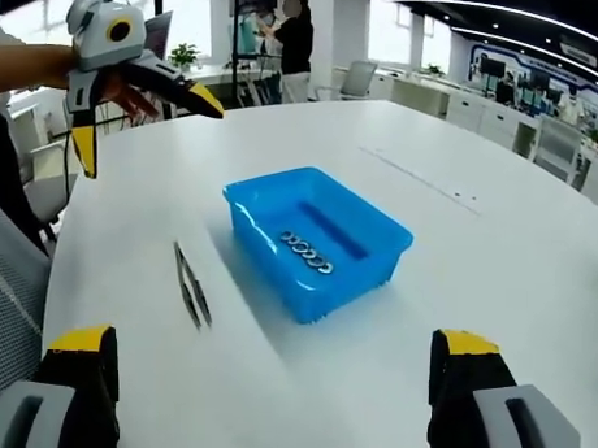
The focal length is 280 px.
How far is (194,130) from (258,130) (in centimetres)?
16.6

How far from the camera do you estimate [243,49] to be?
1768 millimetres

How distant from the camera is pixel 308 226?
0.322 m

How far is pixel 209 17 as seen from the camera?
3206mm

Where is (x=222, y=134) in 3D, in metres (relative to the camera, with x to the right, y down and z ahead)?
(-0.177, -0.211, 0.605)

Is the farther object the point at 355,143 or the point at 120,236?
the point at 355,143

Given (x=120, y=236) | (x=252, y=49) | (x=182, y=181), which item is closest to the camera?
(x=120, y=236)

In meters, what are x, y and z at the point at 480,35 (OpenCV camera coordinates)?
(4.408, -4.290, 4.257)

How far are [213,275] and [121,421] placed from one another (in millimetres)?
162

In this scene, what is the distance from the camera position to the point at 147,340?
0.184 metres

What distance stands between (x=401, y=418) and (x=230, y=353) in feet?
0.445

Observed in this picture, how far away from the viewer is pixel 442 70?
4610mm

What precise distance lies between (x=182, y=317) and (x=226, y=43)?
442.8 cm

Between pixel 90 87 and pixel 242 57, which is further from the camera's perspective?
pixel 242 57

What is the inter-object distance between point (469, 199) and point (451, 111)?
7.982ft

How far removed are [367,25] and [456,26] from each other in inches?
111.57

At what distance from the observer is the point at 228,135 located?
600 millimetres

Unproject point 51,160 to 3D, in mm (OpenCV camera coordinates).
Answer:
(-2810, -690, 2126)

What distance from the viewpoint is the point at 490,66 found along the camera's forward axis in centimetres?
298.0

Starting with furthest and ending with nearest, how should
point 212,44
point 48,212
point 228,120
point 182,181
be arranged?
point 212,44
point 48,212
point 228,120
point 182,181

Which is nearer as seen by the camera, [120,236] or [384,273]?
[384,273]

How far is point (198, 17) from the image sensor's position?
311.3 cm

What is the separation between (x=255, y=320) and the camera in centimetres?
21.7
